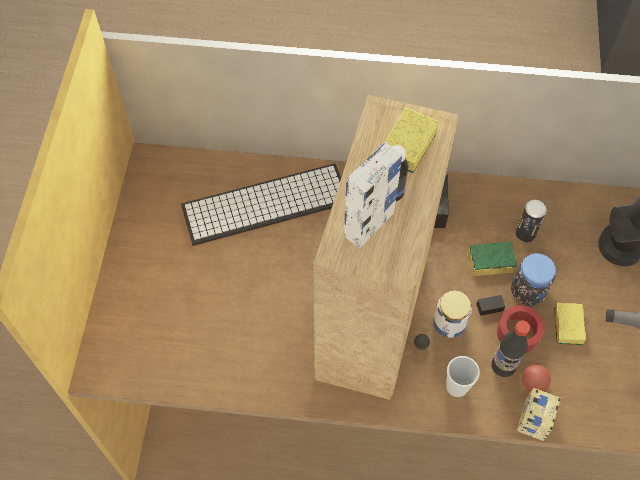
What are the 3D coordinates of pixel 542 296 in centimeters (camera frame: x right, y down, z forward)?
(54.9, 14.0, 215.6)

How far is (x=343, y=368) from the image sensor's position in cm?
198.3

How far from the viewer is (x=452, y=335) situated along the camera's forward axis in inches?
84.09

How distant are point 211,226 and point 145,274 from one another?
211mm

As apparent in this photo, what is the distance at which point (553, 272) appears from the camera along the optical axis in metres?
2.10

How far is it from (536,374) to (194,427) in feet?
4.33

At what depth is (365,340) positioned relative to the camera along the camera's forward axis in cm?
181.2

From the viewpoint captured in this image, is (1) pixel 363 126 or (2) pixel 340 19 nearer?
(1) pixel 363 126

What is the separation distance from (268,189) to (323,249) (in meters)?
0.78

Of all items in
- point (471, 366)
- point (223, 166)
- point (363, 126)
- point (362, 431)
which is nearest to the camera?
point (363, 126)

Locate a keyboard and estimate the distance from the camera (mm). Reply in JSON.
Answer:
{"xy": [261, 204], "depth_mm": 2323}

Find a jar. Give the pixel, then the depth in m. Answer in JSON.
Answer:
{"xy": [452, 313], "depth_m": 2.064}

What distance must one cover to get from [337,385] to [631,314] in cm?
70.9

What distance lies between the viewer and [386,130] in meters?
1.73

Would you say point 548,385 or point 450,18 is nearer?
point 548,385

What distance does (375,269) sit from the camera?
1.58 metres

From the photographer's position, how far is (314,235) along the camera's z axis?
229.6 centimetres

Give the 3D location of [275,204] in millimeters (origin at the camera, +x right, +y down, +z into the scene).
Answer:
(-118, -94, 2323)

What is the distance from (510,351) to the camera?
197.9 centimetres
